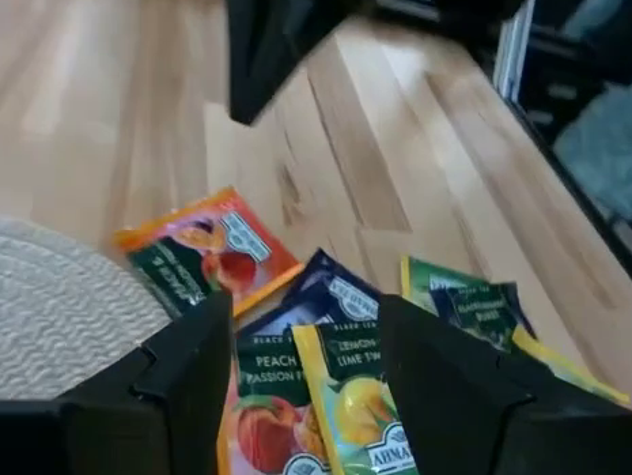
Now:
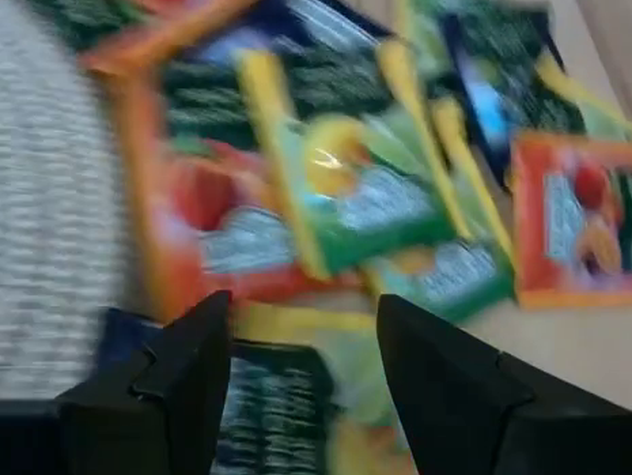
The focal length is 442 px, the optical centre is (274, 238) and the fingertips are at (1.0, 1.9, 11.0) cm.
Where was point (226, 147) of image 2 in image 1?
[285, 403]
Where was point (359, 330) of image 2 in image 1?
out of view
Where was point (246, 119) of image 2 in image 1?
[300, 380]
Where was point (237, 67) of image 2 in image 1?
[293, 337]
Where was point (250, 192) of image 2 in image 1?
[301, 441]
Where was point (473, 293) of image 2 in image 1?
out of view
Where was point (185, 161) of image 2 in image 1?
[256, 413]
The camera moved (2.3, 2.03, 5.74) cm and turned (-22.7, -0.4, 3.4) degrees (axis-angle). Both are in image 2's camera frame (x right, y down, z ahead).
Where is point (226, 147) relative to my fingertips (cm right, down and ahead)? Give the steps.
In image 1: (285, 403)
Lens distortion: small
With the camera's turn undone = (285, 403) rotated by (22.7, 0.4, -3.4) degrees = (291, 220)
Parallax in y = 220 - 147 = 73 px
Pixels from centre = 220 - 238 = -18 px
Depth = (focal length * move down - pixels from centre * move ahead) / parallax = (442 * 2.03 - (-18) * 5.74) / 73 = (897.26 - (-103.32)) / 73 = 1000.58 / 73 = 13.7 cm
Right of the camera = (x - centre x) * depth / focal length = (226 - 274) * 13.7 / 442 = -1.5 cm
Down from the camera = (y - centre y) * depth / focal length = (147 - 238) * 13.7 / 442 = -2.8 cm
Offset = (right, down, depth) - fingertips = (-1.5, -2.8, 13.7) - (1.0, 1.9, 11.0) = (-2.5, -4.7, 2.7) cm
Between the fingers? no
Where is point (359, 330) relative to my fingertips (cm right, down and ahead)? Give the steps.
In image 1: out of view, so can't triangulate
Estimated depth ~ 13.5 cm
Right of the camera = (x - centre x) * depth / focal length = (359 - 274) * 13.5 / 442 = 2.6 cm
Down from the camera = (y - centre y) * depth / focal length = (330 - 238) * 13.5 / 442 = 2.8 cm
Offset = (right, down, depth) - fingertips = (2.6, 2.8, 13.5) - (1.0, 1.9, 11.0) = (1.6, 0.9, 2.5) cm
Between the fingers? no
